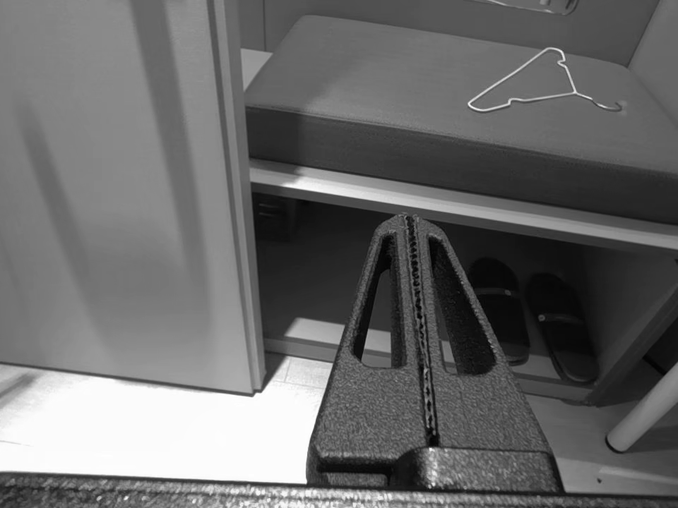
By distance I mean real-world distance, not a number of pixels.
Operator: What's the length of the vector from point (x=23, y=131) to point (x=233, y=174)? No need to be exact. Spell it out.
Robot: Twenty-four centimetres
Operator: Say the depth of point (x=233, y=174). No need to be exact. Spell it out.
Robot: Fifty-five centimetres
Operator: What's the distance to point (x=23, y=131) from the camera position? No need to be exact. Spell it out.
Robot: Fifty-four centimetres
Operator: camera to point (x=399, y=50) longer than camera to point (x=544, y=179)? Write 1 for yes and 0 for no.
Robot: 1
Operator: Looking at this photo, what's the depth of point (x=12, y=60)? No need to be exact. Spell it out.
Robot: Forty-nine centimetres
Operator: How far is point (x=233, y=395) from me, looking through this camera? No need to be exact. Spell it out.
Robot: Eighty-eight centimetres
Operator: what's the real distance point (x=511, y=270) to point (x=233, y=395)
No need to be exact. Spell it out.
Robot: Sixty-eight centimetres
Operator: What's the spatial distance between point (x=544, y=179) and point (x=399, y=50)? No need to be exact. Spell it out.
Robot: Thirty-seven centimetres
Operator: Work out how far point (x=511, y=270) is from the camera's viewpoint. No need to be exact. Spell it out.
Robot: One hundred six centimetres
